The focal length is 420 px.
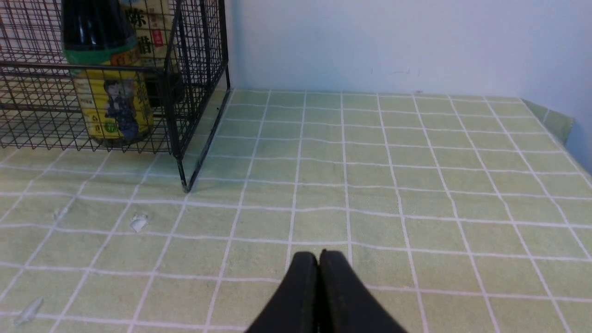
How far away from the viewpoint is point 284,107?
0.541 metres

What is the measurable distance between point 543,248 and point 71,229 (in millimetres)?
389

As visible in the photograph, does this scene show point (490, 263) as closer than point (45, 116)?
Yes

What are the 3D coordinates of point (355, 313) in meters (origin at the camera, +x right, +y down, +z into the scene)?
(0.010, 0.027, 0.082)

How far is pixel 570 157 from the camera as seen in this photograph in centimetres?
46.6

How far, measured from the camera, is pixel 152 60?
0.383m

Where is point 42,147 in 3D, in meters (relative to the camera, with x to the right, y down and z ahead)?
(-0.277, -0.028, 0.446)

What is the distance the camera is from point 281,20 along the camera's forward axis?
53.2cm

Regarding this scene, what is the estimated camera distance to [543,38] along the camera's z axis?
54.0cm

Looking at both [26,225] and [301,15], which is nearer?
[26,225]

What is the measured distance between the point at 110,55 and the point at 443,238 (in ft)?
0.999

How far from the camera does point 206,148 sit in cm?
45.4

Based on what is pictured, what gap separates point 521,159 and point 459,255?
182 mm

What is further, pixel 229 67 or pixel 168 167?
pixel 229 67

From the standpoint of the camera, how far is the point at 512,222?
372mm

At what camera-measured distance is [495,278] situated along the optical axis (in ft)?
1.049

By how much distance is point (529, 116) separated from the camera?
0.541m

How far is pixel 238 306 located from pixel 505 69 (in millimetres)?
479

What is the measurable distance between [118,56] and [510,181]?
1.238 ft

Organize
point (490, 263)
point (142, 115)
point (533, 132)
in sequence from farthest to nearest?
1. point (533, 132)
2. point (142, 115)
3. point (490, 263)

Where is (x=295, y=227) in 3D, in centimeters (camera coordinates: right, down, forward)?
(-0.8, 4.6, 35.7)

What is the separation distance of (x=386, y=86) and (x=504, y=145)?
0.180 m

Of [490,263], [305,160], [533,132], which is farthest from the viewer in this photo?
[533,132]
